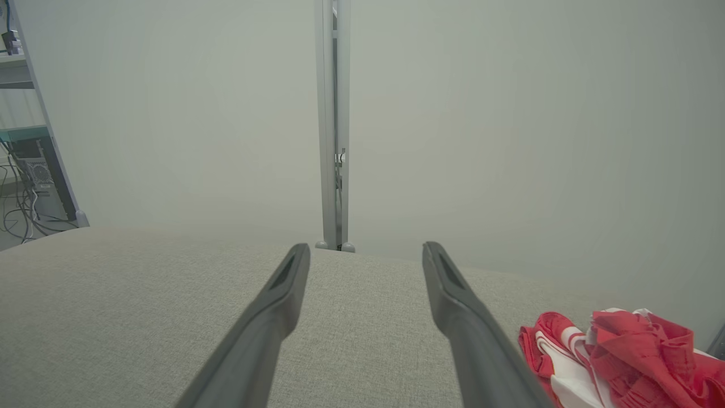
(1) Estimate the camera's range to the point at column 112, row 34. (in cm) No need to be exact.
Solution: 73
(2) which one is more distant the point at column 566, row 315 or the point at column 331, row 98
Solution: point at column 331, row 98
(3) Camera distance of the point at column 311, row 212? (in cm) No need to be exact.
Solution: 78
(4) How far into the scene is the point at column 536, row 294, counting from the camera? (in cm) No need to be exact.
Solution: 37
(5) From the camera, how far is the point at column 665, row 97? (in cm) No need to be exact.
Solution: 52
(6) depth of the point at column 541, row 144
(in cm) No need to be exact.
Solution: 60
